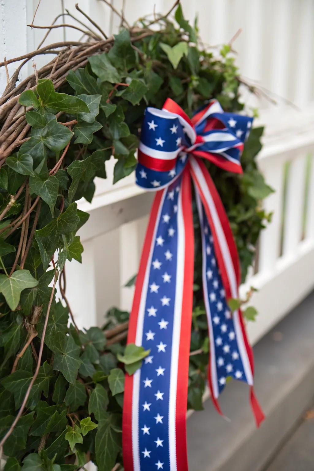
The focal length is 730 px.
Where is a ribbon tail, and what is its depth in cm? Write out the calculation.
Position in the image: (221, 290)
Edges: (199, 160), (257, 424)
Span in the image = √((257 - 199)² + (424 - 160)²) = 270 px
True span ≈ 36.8 cm
Distance = focal length × true span / span in the image = 730 × 36.8 / 270 = 99.5 cm
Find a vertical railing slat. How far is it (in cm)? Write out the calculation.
Position in the image: (276, 209)
Edges: (268, 269), (275, 161)
Span in the image = √((275 - 268)² + (269 - 161)²) = 108 px
True span ≈ 22.0 cm
Distance = focal length × true span / span in the image = 730 × 22.0 / 108 = 148.7 cm
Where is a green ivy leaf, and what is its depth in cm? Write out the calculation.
Position in the image: (59, 99)
Edges: (36, 87), (87, 112)
Span in the image = √((87 - 36)² + (112 - 87)²) = 57 px
True span ≈ 5.6 cm
Distance = focal length × true span / span in the image = 730 × 5.6 / 57 = 71.7 cm
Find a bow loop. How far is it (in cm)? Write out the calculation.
Position in the image: (187, 141)
Edges: (138, 155), (251, 123)
Span in the image = √((251 - 138)² + (155 - 123)²) = 117 px
True span ≈ 14.5 cm
Distance = focal length × true span / span in the image = 730 × 14.5 / 117 = 90.5 cm
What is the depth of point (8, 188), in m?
0.72
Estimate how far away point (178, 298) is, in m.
0.91
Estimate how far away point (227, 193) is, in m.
1.06
